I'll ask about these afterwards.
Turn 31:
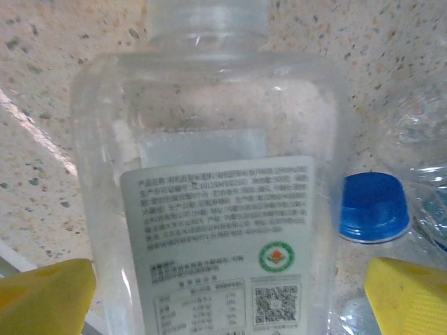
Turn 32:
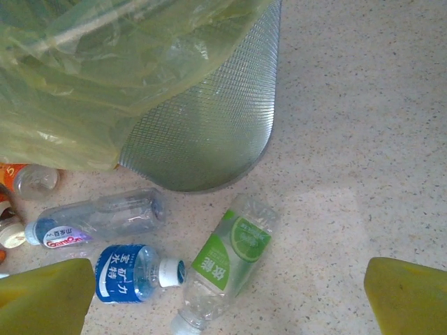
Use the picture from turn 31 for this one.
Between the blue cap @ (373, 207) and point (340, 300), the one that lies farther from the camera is point (340, 300).
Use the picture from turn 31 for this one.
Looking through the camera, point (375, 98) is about 142 millimeters away.
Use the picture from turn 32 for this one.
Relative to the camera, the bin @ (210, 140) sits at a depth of 223 millimeters.
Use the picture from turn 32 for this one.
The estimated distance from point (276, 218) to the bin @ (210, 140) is 124 millimeters.
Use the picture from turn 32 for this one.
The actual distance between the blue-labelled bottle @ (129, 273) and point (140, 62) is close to 238 millimeters.
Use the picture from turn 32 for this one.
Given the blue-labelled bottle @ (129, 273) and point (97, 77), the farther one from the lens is the blue-labelled bottle @ (129, 273).
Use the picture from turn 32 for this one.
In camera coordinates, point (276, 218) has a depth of 293 millimeters.
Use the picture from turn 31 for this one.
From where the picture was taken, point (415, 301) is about 71 millimeters away.
